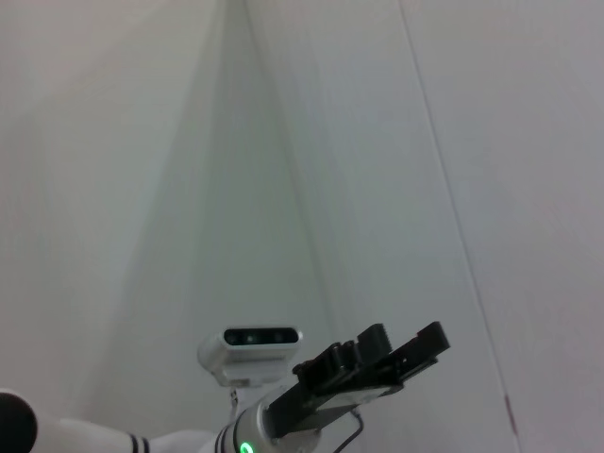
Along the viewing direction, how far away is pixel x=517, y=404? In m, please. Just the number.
0.653
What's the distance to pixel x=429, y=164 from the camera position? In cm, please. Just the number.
72.0
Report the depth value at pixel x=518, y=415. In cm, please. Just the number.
65.3
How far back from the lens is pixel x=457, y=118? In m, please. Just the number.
0.680
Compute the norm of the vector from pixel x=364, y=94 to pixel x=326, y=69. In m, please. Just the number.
0.096
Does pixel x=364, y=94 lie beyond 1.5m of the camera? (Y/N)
N
